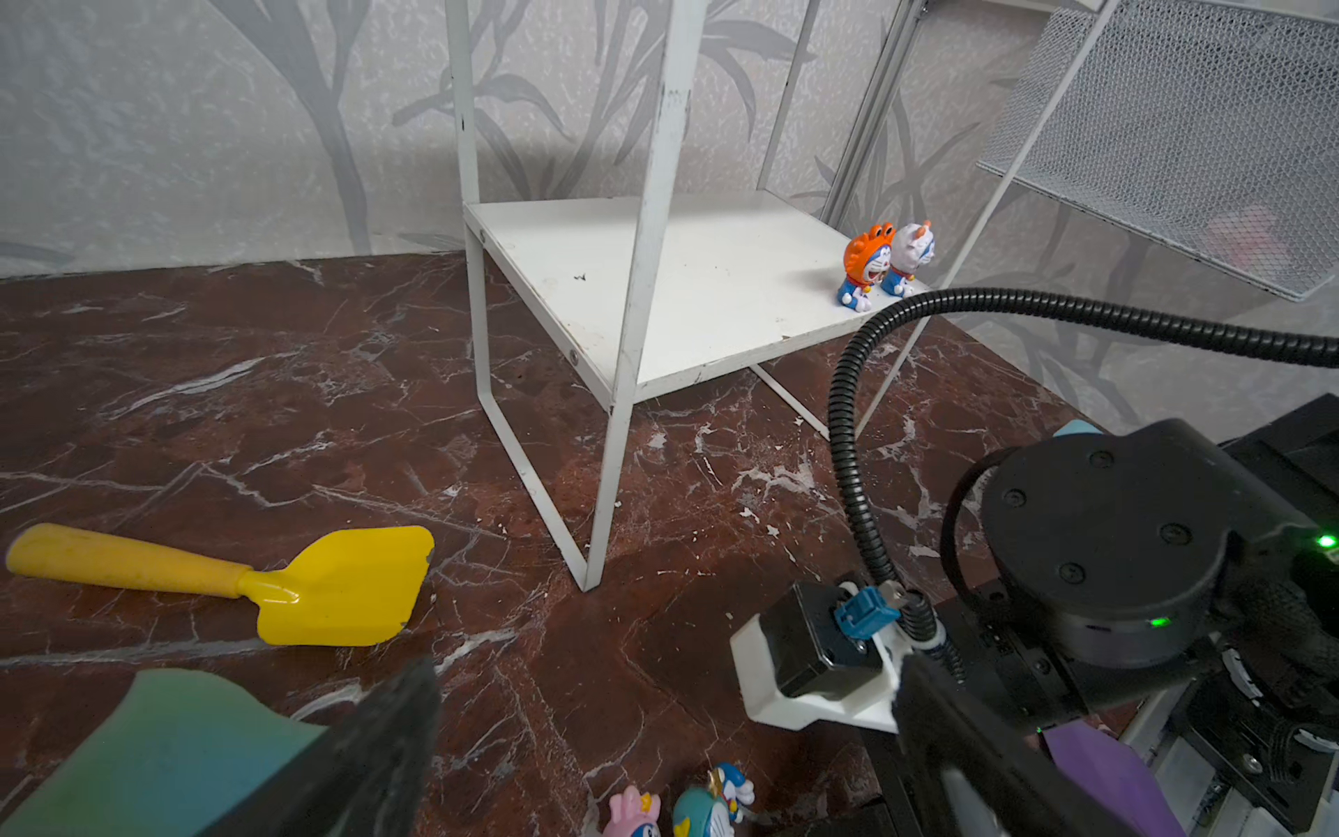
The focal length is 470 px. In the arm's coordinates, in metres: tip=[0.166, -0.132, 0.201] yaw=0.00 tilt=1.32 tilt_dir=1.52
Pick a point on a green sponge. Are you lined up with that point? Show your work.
Green sponge: at (159, 748)
Where the gripper would land if lowered vertically: below the picture
Gap right in the picture ≈ -0.184 m
Gap up in the picture ≈ 0.028 m
Picture right, in the arm's axes = (cos(yaw), sin(yaw)) = (cos(0.00), sin(0.00)) = (1.000, 0.000)
Picture up, in the arm's axes = (-sin(yaw), cos(yaw)) = (0.000, 1.000)
Move = gap right × picture right + gap up × picture up = -0.184 × (1.000, 0.000) + 0.028 × (0.000, 1.000) = (-0.184, 0.028) m
Target = tip + move = (0.166, -0.132) + (-0.184, 0.028) = (-0.018, -0.104) m
Length of the move = √((-0.184)² + 0.028²) = 0.186 m
Lined up (within 0.02 m)? 0.186 ≥ 0.02, so no
